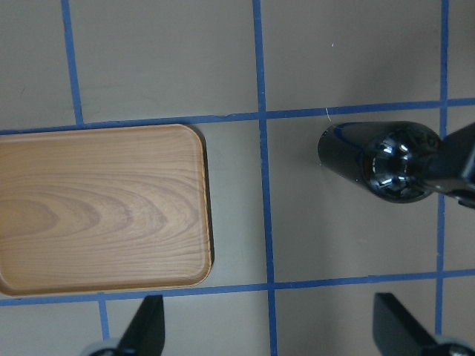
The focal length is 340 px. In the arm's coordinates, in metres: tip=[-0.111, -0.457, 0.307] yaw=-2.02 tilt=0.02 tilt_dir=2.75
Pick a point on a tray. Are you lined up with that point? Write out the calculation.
Tray: pixel (96, 208)
Going straight down, the gripper lands at: (248, 192)
Offset right in the image ≈ -0.207 m
Offset up in the image ≈ -0.019 m
Image right, in the arm's axes = (cos(yaw), sin(yaw)) = (cos(-2.02), sin(-2.02)) = (-0.434, -0.901)
Image up, in the arm's axes = (-sin(yaw), cos(yaw)) = (0.901, -0.434)
Move = offset right * image right + offset up * image up = -0.207 * (-0.434, -0.901) + (-0.019) * (0.901, -0.434) = (0.073, 0.195) m
Target = tip + move = (-0.111, -0.457) + (0.073, 0.195) = (-0.038, -0.262) m
Length of the move = sqrt(0.073^2 + 0.195^2) = 0.208 m
Lined up (within 0.02 m)? 0.208 >= 0.02, so no
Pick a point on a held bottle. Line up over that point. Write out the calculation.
Held bottle: pixel (386, 162)
Going straight down, the gripper lands at: (248, 192)
Offset right in the image ≈ 0.109 m
Offset up in the image ≈ 0.055 m
Image right, in the arm's axes = (cos(yaw), sin(yaw)) = (cos(-2.02), sin(-2.02)) = (-0.434, -0.901)
Image up, in the arm's axes = (-sin(yaw), cos(yaw)) = (0.901, -0.434)
Move = offset right * image right + offset up * image up = 0.109 * (-0.434, -0.901) + 0.055 * (0.901, -0.434) = (0.002, -0.122) m
Target = tip + move = (-0.111, -0.457) + (0.002, -0.122) = (-0.109, -0.579) m
Length of the move = sqrt(0.002^2 + (-0.122)^2) = 0.122 m
Lined up before moving (within 0.02 m)? 0.122 >= 0.02, so no
